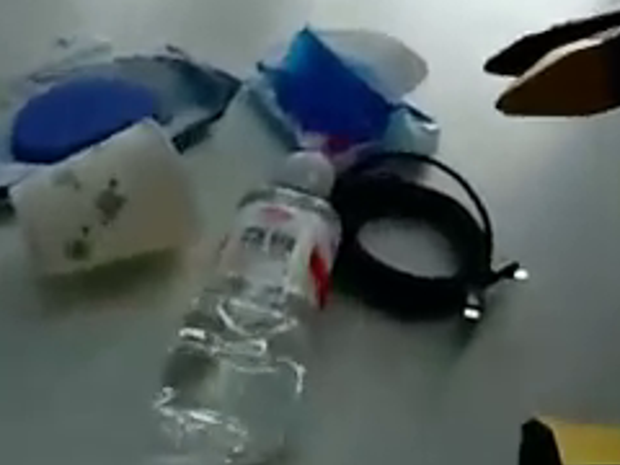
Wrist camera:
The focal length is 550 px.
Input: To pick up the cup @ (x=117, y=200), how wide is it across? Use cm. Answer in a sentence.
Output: The cup @ (x=117, y=200) measures 5.7 cm across.
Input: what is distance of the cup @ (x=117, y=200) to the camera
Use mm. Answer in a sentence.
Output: The cup @ (x=117, y=200) lies at roughly 270 mm from the camera.
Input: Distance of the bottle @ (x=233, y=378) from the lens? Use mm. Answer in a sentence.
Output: The camera sees the bottle @ (x=233, y=378) at a depth of 204 mm.
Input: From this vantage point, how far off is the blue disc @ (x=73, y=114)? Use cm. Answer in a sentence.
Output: In camera coordinates, the blue disc @ (x=73, y=114) has a depth of 36.6 cm.
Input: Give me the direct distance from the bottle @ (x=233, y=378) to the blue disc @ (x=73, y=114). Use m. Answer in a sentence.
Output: The bottle @ (x=233, y=378) and the blue disc @ (x=73, y=114) sit about 0.232 m from each other.
